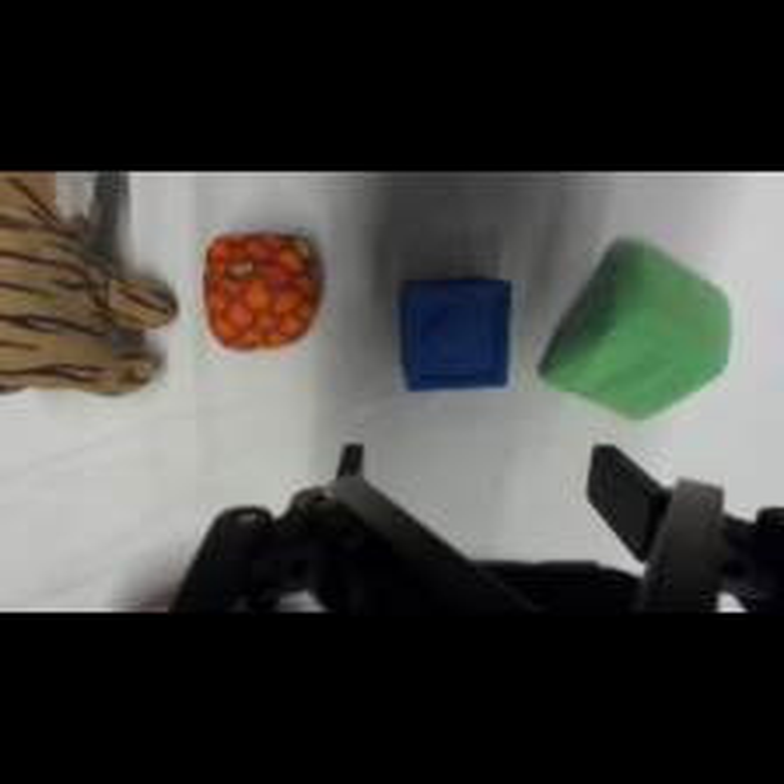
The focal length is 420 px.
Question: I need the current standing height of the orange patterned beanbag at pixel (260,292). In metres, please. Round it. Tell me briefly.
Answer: It stands 0.06 meters high.

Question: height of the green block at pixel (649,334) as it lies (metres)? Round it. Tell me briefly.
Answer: I'd say 0.05 meters.

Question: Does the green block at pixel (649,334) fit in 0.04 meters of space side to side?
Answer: No

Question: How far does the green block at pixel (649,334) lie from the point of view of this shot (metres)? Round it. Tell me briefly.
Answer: 0.23 meters.

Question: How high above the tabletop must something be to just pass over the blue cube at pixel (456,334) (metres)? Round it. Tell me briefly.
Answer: It reaches 0.05 meters.

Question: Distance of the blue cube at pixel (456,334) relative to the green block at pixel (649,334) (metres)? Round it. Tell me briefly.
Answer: It comes to 0.11 meters.

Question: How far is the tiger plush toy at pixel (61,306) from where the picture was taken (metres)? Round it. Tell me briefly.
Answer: About 0.20 meters from the camera.

